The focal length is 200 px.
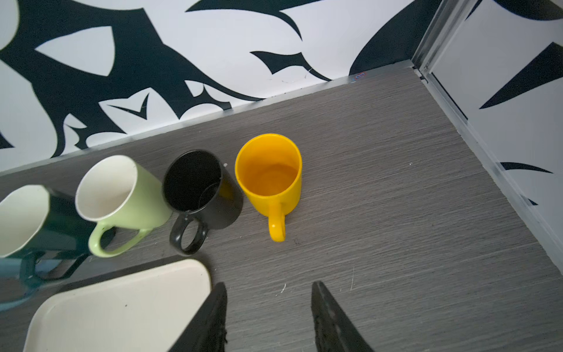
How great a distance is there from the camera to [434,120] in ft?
1.113

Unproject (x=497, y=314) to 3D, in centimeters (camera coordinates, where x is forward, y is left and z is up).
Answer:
(22.9, -26.8, -14.8)

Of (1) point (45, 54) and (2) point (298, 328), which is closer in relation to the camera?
(2) point (298, 328)

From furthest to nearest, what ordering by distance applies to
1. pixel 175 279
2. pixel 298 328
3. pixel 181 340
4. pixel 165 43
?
1. pixel 165 43
2. pixel 175 279
3. pixel 298 328
4. pixel 181 340

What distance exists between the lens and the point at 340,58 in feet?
1.292

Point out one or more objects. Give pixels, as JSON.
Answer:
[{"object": "yellow mug", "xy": [269, 176]}]

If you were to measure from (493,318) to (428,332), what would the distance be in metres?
0.075

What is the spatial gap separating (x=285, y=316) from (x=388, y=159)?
0.272 meters

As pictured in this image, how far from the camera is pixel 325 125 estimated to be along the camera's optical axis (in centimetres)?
36.7

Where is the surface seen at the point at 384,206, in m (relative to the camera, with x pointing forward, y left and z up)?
(0.294, -0.173, -0.040)

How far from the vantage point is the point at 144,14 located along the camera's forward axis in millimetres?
280

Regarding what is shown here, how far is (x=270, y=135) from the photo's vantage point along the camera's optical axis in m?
0.250

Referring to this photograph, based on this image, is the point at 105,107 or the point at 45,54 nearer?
the point at 45,54

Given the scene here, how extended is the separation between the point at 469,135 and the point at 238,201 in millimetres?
438

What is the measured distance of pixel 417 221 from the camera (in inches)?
11.00

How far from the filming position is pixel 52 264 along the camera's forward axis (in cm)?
31.1

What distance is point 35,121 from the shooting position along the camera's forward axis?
38.0cm

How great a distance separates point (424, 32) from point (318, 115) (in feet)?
0.847
